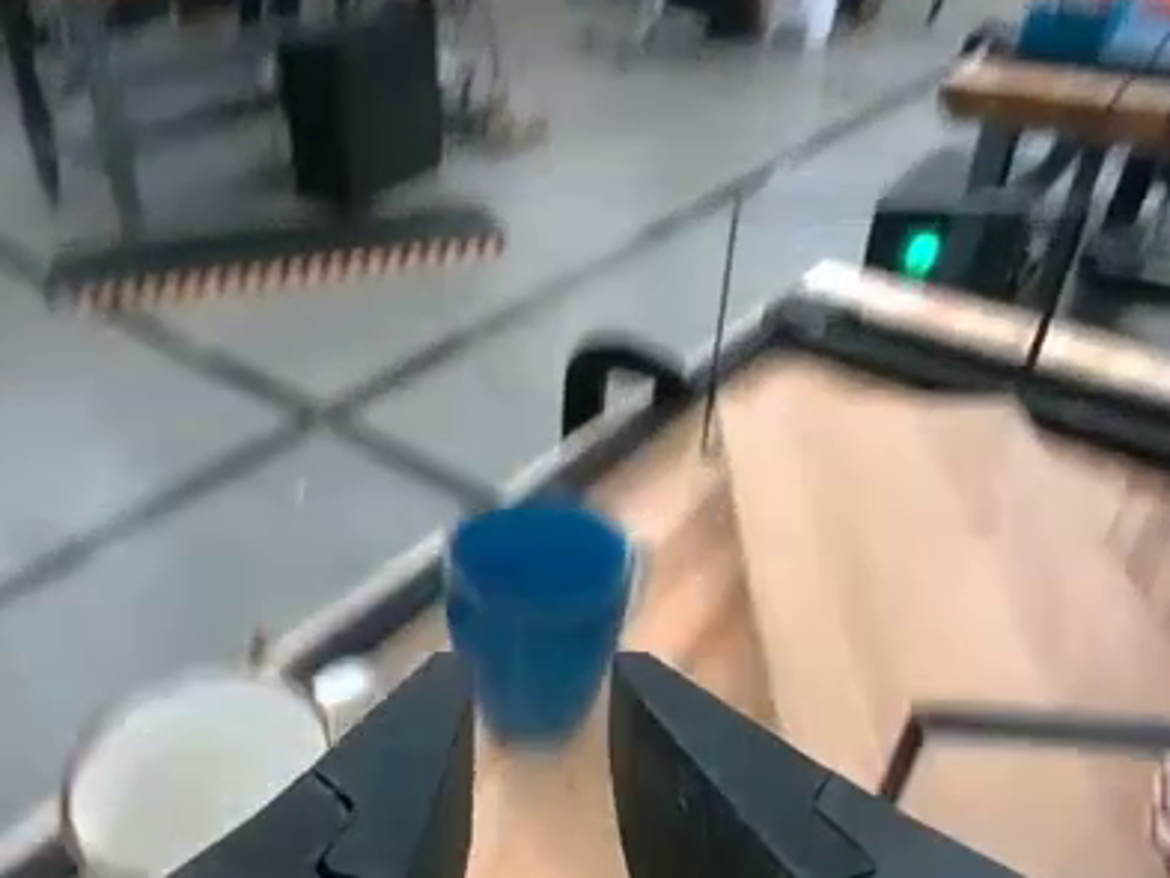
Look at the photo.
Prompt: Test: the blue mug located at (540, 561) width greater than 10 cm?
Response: no

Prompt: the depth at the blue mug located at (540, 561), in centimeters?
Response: I'd say 47.0 cm.

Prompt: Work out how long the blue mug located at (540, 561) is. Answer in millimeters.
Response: I make the blue mug located at (540, 561) about 117 mm.

